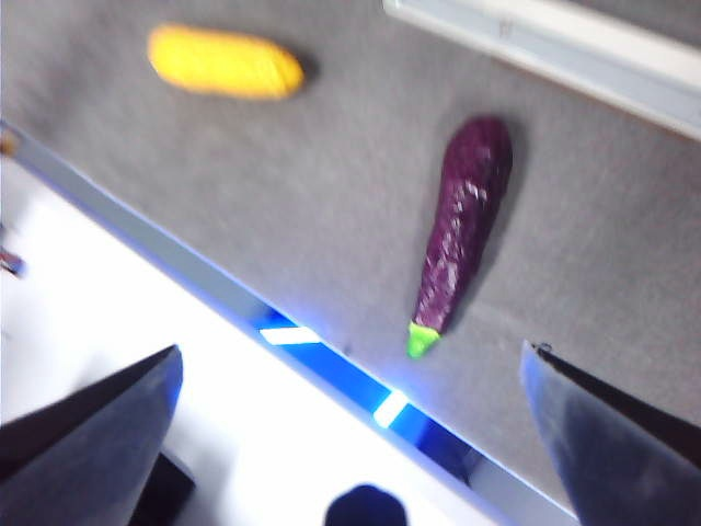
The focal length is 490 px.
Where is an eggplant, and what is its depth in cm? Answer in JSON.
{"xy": [459, 230], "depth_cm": 31.2}
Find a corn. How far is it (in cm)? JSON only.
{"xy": [226, 64], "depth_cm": 36.5}
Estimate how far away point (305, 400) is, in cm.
38.3
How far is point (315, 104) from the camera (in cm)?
38.5
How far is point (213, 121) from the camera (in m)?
0.415
